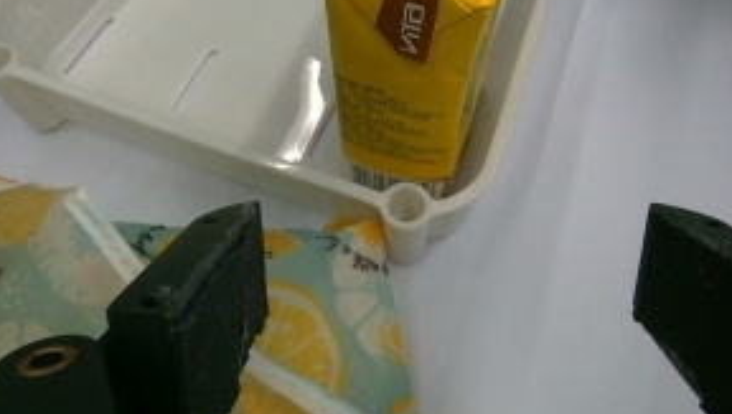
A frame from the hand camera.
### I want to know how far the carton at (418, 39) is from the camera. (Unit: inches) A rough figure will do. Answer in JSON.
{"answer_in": 5}

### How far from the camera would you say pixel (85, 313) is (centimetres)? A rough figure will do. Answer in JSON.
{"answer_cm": 16}

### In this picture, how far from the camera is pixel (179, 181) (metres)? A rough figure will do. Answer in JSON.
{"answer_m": 0.23}

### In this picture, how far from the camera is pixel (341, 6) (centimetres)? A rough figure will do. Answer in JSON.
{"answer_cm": 13}

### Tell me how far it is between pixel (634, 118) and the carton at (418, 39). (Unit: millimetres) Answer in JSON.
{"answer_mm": 145}

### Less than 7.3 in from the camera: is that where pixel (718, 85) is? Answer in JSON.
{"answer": false}

